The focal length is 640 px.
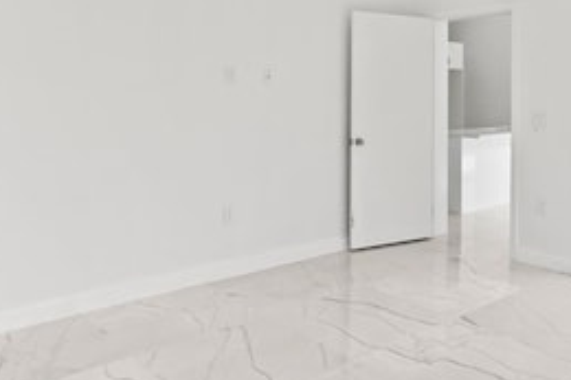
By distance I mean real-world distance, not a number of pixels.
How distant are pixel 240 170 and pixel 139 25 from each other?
123 centimetres

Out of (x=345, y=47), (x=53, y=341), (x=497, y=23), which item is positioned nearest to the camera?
(x=53, y=341)

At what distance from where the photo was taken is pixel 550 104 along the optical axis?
4.44m

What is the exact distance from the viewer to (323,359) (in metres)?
3.29

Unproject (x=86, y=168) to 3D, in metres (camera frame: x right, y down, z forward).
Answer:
(-1.17, -0.16, 4.09)

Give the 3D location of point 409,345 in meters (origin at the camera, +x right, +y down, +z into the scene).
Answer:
(0.66, 0.80, 3.40)

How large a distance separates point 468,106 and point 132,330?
588 cm

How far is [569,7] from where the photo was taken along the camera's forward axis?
420cm

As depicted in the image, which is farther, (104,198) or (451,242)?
(451,242)

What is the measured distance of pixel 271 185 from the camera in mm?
4878

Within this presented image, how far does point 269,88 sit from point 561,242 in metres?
2.43

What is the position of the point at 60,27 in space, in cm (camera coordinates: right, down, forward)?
(-130, -97, 388)

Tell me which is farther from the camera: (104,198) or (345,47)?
(345,47)

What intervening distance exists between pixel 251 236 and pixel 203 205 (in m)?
0.47

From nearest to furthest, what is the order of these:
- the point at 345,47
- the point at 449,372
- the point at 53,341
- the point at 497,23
the point at 449,372
the point at 53,341
the point at 345,47
the point at 497,23

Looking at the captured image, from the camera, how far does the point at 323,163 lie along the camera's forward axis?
5131mm

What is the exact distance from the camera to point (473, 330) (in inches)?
140

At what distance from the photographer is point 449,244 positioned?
18.1ft

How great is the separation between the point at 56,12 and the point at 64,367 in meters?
1.96

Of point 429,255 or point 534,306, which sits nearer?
point 534,306

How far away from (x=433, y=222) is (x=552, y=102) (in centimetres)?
170

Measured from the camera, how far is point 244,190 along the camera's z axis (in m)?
4.75

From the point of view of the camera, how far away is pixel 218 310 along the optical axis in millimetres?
4076
